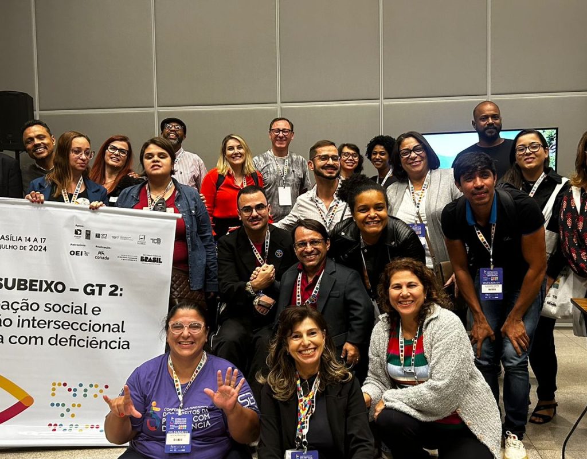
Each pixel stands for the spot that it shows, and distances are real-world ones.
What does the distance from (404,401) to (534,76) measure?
4.90m

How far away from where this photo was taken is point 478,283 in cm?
296

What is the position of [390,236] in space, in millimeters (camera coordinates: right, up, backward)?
(545, -37, -3051)

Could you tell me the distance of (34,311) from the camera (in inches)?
116

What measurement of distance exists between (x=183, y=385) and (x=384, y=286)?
1.03 meters

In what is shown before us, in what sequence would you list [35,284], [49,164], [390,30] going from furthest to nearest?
[390,30] → [49,164] → [35,284]

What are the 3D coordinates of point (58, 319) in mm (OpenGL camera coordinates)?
(-1286, -494, -2977)

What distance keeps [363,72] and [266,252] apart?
11.8ft

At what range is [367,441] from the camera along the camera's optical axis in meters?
2.20

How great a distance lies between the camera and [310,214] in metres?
3.74

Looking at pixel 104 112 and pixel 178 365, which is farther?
pixel 104 112

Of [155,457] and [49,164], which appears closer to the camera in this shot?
[155,457]

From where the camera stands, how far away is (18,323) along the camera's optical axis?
2943 mm

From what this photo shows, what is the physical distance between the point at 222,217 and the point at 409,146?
1656 mm

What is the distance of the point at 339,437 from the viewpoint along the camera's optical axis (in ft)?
7.31

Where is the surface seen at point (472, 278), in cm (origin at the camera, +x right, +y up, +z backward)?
(100, -27, -303)

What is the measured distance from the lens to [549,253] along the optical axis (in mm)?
3170

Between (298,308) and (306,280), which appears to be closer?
(298,308)

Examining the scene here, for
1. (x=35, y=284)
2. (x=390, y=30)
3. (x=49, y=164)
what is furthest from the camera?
(x=390, y=30)

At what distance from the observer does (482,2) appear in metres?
6.00

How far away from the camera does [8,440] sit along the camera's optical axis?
114 inches

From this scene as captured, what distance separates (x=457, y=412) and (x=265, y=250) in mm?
1476

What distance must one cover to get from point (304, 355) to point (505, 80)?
4.94 m
